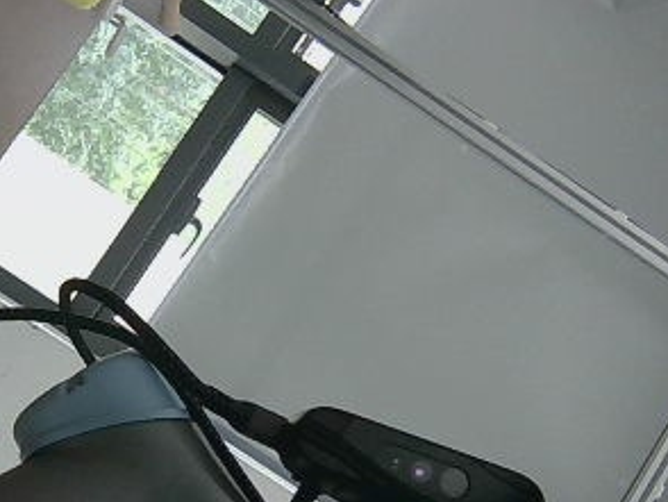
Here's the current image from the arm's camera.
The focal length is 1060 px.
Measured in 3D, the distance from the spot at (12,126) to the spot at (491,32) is 6 feet.
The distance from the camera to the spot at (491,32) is 10 feet.
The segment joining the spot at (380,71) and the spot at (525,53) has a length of 5 feet.
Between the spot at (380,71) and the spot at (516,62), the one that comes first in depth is the spot at (380,71).
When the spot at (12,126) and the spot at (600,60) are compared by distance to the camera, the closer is the spot at (12,126).
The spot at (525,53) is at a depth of 10 feet.
